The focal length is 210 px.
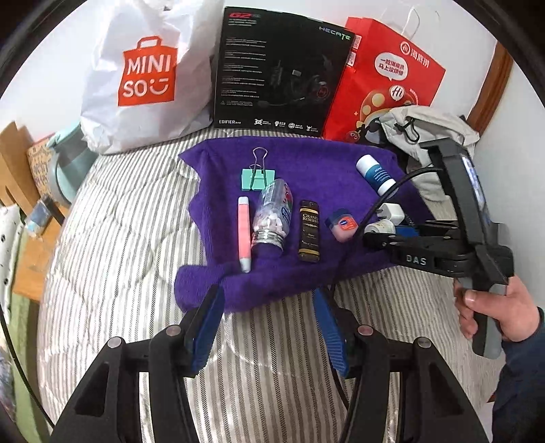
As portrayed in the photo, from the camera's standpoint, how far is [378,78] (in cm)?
24.9

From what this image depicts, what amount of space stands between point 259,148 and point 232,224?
12.7 cm

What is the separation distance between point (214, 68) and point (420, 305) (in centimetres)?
46.0

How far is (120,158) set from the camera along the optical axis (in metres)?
0.273

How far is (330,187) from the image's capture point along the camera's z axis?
28.9 centimetres

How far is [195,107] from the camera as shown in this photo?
0.912 feet

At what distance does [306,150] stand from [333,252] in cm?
17.0

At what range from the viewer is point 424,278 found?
23.3cm

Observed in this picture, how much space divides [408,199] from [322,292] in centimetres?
29.8

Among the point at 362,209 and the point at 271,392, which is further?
the point at 362,209

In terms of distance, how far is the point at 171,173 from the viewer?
0.268m

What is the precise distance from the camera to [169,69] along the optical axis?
0.592ft

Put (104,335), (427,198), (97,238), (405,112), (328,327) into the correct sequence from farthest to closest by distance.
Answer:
(427,198)
(405,112)
(97,238)
(104,335)
(328,327)

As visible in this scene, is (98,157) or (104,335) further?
(98,157)

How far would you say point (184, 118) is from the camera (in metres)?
0.275

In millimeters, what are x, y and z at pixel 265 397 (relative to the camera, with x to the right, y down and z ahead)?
(-4, 138, 140)

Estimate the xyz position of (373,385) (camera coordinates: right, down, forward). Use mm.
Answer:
(32, 46, 47)
